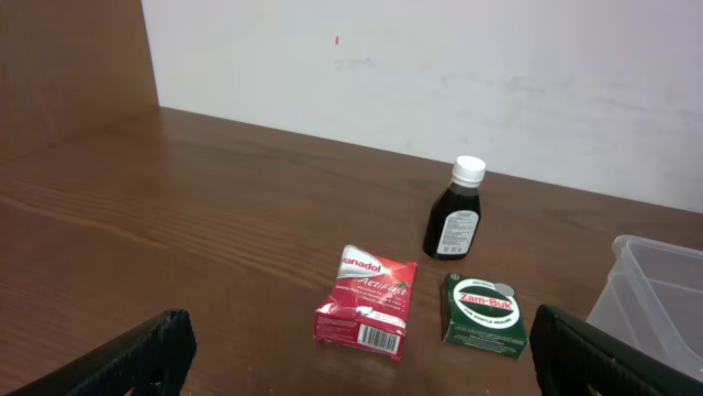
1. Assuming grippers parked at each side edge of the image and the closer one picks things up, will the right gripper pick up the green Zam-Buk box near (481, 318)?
yes
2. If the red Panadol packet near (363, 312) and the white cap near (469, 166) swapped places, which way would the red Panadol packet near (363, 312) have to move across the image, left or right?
right
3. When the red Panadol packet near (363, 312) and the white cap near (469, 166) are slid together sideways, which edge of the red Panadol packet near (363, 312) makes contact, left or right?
right
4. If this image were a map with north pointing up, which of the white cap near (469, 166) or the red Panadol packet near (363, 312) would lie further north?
the white cap
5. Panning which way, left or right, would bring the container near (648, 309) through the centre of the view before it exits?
right
